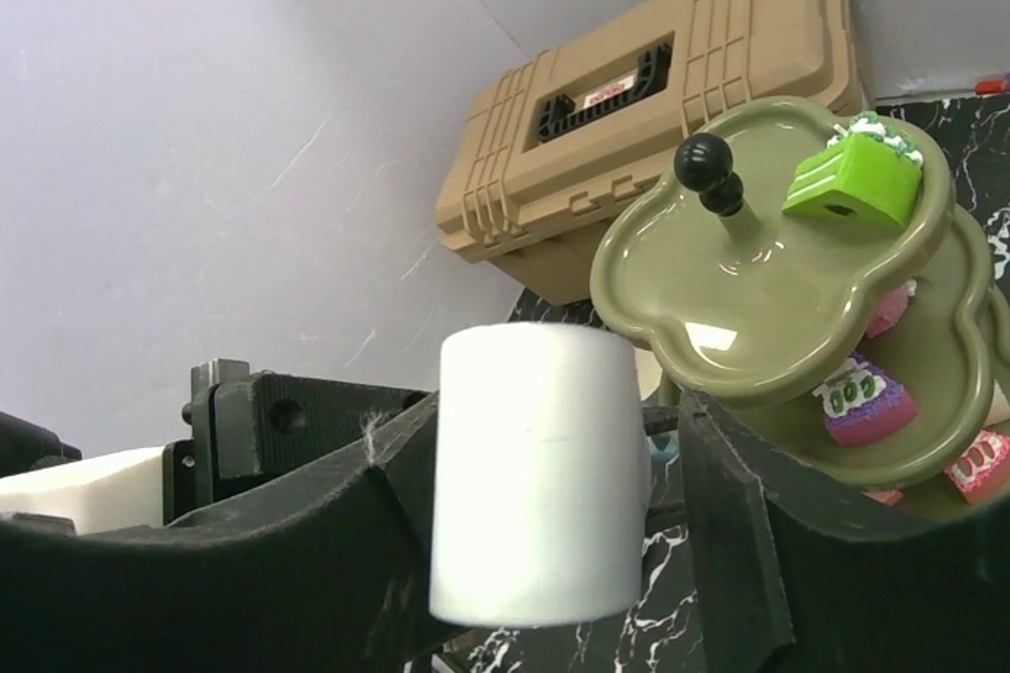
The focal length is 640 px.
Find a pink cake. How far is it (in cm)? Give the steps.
Pixel: (978, 472)
Edge pixels: (962, 492), (1009, 438)
Size in the image = √((1009 - 962)² + (492 - 438)²) = 72 px
Real size ≈ 4.8 cm
Depth = focal length × real size / size in the image = 640 × 4.8 / 72 = 42.7 cm
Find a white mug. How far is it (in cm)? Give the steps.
Pixel: (540, 447)
Edge pixels: (535, 625), (550, 324)
Size in the image = √((550 - 535)² + (625 - 324)²) = 301 px
Real size ≈ 4.5 cm
Depth = focal length × real size / size in the image = 640 × 4.5 / 301 = 9.6 cm
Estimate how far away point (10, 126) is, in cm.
54.3
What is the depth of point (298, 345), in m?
0.736
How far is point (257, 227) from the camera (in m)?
0.688
